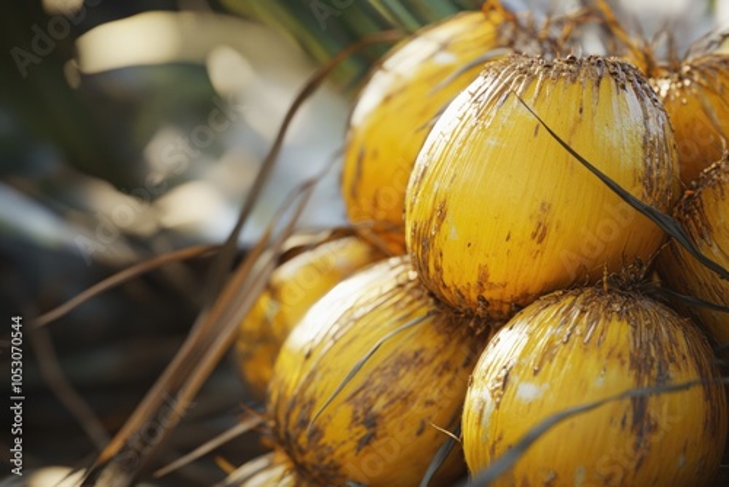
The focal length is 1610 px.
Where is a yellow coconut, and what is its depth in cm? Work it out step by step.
Pixel: (534, 184)
Endpoints: (420, 274), (650, 91)
Size in pixels = sqrt((650 - 420)^2 + (274 - 91)^2) = 294 px
Actual size ≈ 19.0 cm
Distance = focal length * actual size / size in pixels = 1610 * 19.0 / 294 = 104.0 cm
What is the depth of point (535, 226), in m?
1.026
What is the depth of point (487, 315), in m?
1.073
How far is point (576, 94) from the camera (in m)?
1.042
